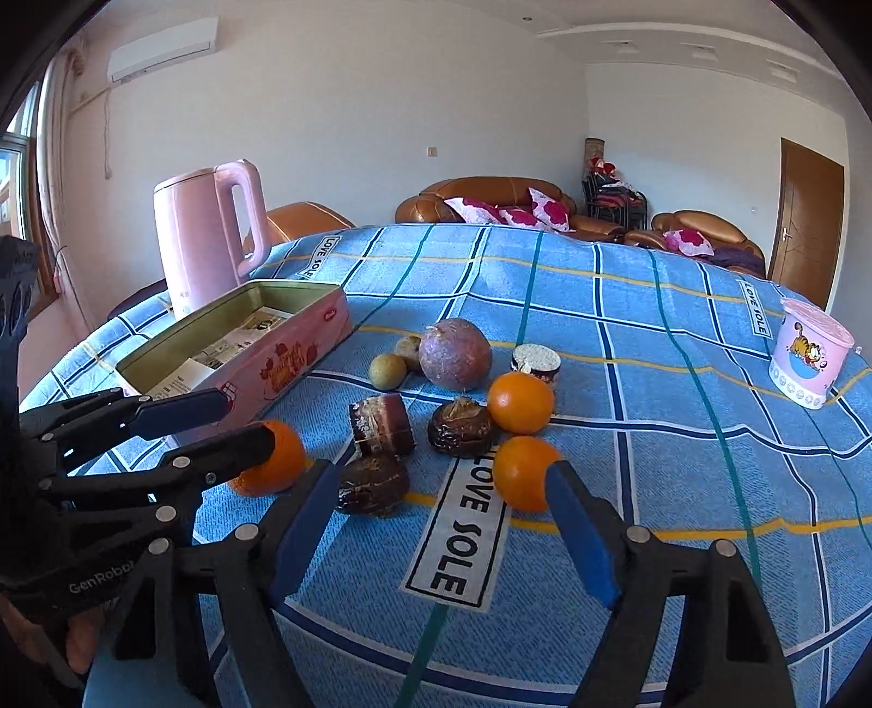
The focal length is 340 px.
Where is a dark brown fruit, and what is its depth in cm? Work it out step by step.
Position in the image: (461, 426)
Endpoints: (431, 417), (492, 437)
Apparent size = √((492 - 431)² + (437 - 417)²) = 64 px
True size ≈ 3.5 cm
Distance from the camera = focal length · true size / apparent size = 340 · 3.5 / 64 = 18.6 cm
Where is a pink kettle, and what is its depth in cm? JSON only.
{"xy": [195, 212], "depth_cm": 32.0}
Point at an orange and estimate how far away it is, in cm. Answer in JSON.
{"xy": [522, 461], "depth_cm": 14.3}
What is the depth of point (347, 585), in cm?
11.7
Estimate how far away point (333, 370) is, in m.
0.26
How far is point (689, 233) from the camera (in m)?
2.38
